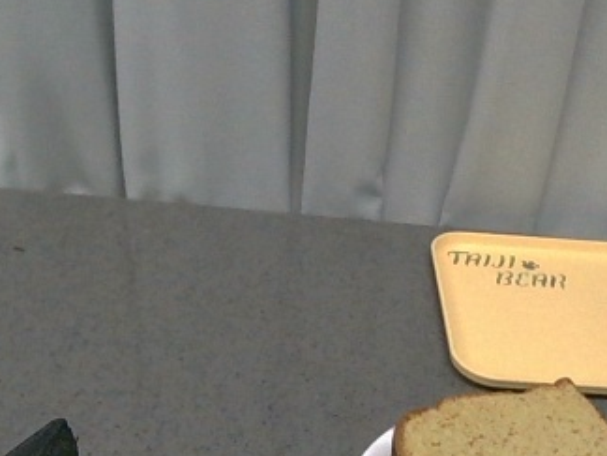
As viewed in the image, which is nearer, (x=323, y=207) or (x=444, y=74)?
(x=444, y=74)

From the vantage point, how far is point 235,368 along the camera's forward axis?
0.54m

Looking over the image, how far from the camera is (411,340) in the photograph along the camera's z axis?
23.14 inches

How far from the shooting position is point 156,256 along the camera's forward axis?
0.68 metres

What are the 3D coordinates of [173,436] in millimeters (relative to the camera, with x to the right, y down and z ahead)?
(-84, 135, 475)

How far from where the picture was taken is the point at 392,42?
2.253ft

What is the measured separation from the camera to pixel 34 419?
48.4cm

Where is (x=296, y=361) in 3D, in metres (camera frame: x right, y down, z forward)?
(-0.005, 0.100, 0.556)

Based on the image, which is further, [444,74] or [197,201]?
[197,201]

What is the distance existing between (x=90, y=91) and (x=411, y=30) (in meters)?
0.32

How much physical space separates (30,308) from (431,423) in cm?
35.9

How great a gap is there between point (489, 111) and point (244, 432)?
0.38 meters

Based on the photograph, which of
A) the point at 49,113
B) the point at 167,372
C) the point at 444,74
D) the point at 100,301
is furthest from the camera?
the point at 49,113

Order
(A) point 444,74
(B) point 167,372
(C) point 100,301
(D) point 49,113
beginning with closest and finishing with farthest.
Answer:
1. (B) point 167,372
2. (C) point 100,301
3. (A) point 444,74
4. (D) point 49,113

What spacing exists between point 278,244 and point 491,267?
0.20 metres

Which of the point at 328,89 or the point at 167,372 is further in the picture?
the point at 328,89

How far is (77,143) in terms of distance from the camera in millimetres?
785

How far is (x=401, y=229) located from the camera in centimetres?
75.9

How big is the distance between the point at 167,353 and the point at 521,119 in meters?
0.39

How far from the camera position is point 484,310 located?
2.062 feet

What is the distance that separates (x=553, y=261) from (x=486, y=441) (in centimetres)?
37.3

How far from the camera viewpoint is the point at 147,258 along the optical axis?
680mm

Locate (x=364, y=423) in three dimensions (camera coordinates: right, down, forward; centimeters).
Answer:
(4.1, 13.2, 49.6)
